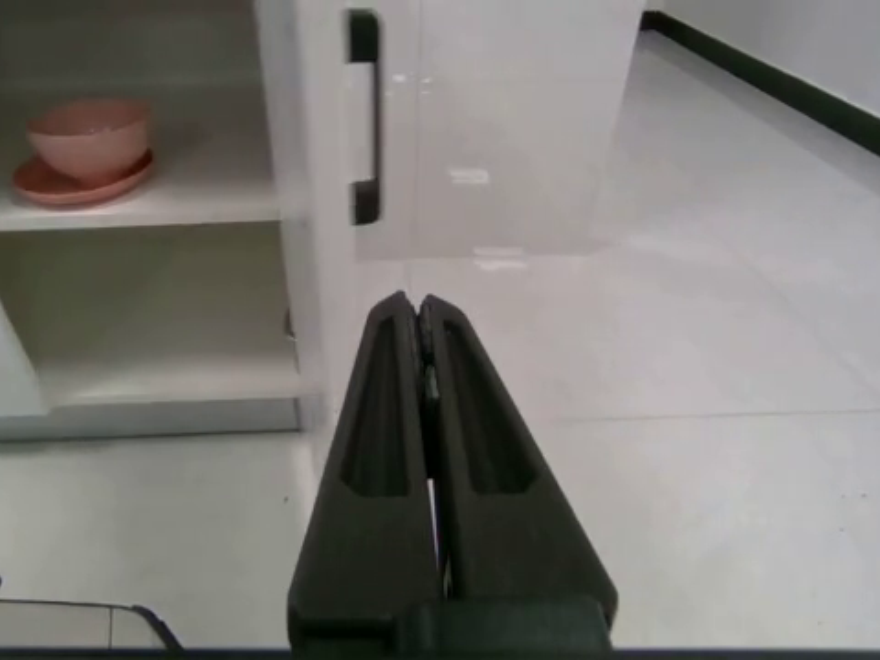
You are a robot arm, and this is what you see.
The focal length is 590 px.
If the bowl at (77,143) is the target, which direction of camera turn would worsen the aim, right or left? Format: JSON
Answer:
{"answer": "right"}
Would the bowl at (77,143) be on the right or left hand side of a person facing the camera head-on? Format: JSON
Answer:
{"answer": "right"}
